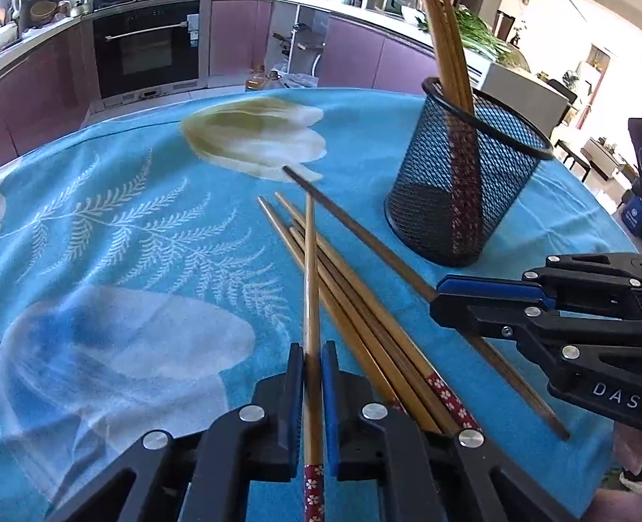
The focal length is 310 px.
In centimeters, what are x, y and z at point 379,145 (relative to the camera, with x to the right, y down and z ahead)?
(5.5, -10.8, 27.6)

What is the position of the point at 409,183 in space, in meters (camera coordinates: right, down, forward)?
(0.055, -0.048, 0.185)

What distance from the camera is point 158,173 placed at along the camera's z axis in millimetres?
198

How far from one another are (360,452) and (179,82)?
2.477 metres

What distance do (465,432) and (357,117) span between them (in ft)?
0.977

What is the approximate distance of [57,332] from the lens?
0.114m

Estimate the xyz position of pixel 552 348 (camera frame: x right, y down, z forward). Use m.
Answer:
(0.085, 0.031, 0.088)

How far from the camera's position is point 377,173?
246 millimetres

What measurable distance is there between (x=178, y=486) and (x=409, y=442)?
59 mm

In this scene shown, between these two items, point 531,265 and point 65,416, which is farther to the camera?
point 531,265

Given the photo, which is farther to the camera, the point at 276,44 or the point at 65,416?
the point at 276,44

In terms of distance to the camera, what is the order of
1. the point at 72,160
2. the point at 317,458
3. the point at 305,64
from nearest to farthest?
the point at 317,458
the point at 72,160
the point at 305,64

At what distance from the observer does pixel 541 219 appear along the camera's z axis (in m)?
0.263

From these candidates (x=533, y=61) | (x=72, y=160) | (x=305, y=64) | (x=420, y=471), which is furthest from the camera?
(x=533, y=61)

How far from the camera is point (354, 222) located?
203 millimetres

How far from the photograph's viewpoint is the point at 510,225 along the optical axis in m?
0.242

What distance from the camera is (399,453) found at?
6.1cm

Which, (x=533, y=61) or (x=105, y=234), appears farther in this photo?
(x=533, y=61)

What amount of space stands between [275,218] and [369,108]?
20.2cm

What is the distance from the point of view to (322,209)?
0.677 ft

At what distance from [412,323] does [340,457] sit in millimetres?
107

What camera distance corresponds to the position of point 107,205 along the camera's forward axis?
0.562 feet

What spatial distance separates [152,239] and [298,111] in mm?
190
